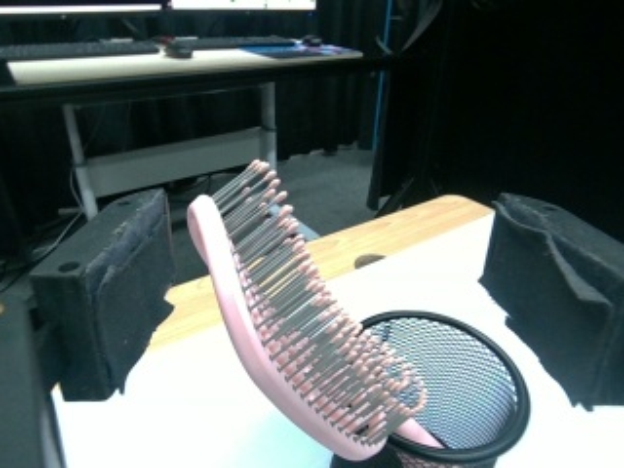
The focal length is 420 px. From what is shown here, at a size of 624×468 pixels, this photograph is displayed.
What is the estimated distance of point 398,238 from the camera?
1.777ft

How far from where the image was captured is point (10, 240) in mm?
1338

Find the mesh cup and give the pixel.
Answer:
[463,390]

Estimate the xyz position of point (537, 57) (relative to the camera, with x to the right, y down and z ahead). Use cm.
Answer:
(59.9, -47.0, 113.6)

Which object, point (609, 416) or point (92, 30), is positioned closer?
point (609, 416)

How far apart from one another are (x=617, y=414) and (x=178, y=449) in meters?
0.307

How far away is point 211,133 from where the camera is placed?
1.965 metres

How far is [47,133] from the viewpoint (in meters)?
1.637

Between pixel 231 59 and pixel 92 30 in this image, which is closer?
pixel 231 59

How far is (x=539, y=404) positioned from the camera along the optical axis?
1.020 ft

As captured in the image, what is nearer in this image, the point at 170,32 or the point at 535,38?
the point at 535,38

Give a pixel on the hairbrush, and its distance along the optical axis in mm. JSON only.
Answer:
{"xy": [297, 322], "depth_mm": 122}

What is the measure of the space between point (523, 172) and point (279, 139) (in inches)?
54.38

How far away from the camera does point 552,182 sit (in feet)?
3.840

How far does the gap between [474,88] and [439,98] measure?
0.107 metres

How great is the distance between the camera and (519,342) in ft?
1.195

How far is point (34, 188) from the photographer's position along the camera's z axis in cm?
165.7

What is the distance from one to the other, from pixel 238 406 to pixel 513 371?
18.5cm

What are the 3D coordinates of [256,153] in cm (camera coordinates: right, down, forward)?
(-24.1, -34.8, 181.9)
